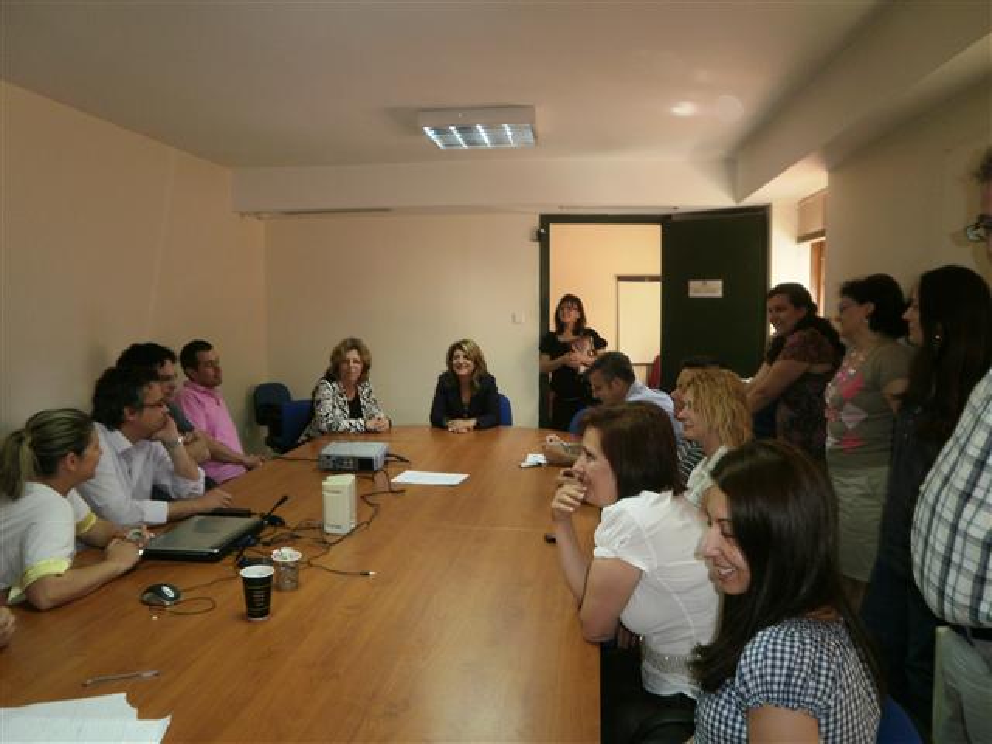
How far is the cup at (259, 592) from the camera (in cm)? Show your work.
Opposite edges: (256, 563), (256, 620)
Real size ≈ 14.5 cm
Size in the image = 620 − 563 = 57 px
Focal length ≈ 750 px
Distance = focal length × real size / size in the image = 750 × 14.5 / 57 = 190.8 cm
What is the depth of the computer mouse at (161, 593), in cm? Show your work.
Opposite edges: (140, 595), (181, 595)
Real size ≈ 11.1 cm
Size in the image = 181 − 140 = 41 px
Distance = focal length × real size / size in the image = 750 × 11.1 / 41 = 203.0 cm
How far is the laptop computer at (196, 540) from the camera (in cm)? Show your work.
Opposite edges: (144, 554), (263, 521)
Real size ≈ 40.2 cm
Size in the image = √((263 − 144)² + (554 − 521)²) = 123 px
Distance = focal length × real size / size in the image = 750 × 40.2 / 123 = 245.1 cm
